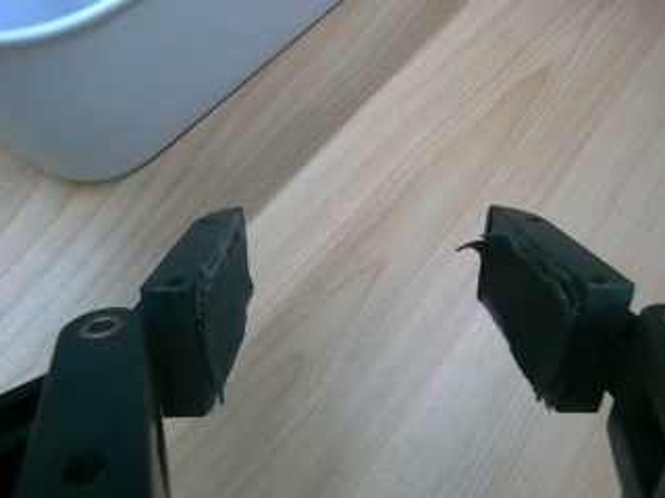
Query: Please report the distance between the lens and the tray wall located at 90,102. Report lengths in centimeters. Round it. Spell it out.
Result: thirteen centimetres
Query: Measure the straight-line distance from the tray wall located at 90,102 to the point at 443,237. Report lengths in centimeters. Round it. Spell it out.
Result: fourteen centimetres
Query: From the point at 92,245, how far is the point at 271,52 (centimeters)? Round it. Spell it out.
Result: eleven centimetres
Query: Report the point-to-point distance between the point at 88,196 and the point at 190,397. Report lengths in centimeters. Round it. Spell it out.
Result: twelve centimetres
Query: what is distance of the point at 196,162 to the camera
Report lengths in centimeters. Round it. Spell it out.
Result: eighteen centimetres
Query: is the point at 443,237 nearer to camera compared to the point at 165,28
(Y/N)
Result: N
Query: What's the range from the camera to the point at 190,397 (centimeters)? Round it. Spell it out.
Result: eight centimetres
